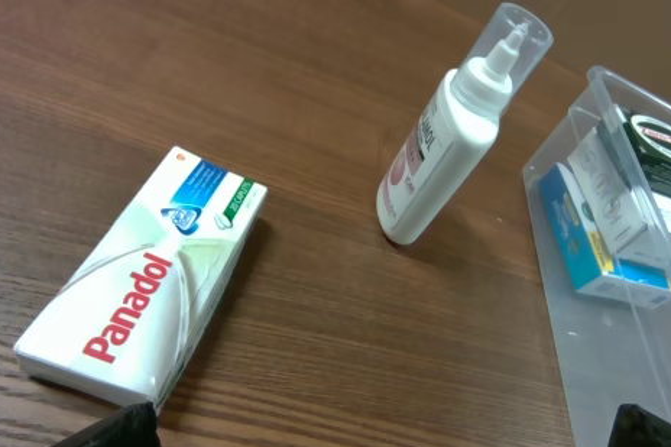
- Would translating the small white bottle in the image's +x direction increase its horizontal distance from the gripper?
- Yes
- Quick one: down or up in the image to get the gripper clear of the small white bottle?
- Down
